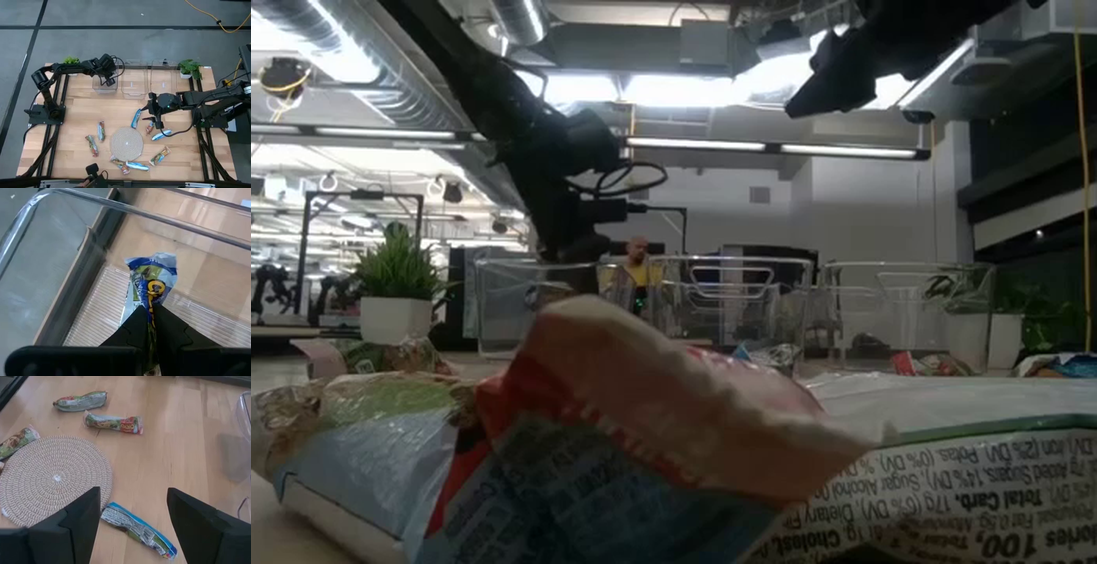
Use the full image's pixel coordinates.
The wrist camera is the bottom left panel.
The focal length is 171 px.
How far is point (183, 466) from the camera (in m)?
0.349
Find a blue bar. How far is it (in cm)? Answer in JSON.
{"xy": [140, 531], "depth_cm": 25.7}
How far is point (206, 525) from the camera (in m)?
0.067
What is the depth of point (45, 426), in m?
0.372
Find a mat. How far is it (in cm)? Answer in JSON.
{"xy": [55, 478], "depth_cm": 30.5}
